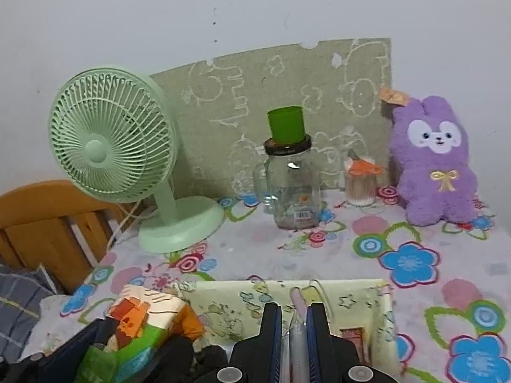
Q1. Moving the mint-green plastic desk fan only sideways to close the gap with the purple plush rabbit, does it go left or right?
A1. right

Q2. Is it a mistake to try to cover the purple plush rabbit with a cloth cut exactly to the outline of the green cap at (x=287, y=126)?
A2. yes

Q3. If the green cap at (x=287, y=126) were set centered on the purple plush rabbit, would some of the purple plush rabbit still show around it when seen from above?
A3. yes

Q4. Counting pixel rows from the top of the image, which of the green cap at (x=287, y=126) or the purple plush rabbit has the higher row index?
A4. the purple plush rabbit

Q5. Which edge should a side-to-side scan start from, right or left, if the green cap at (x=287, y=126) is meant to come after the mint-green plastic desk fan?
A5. left

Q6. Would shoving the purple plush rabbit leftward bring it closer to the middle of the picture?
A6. yes

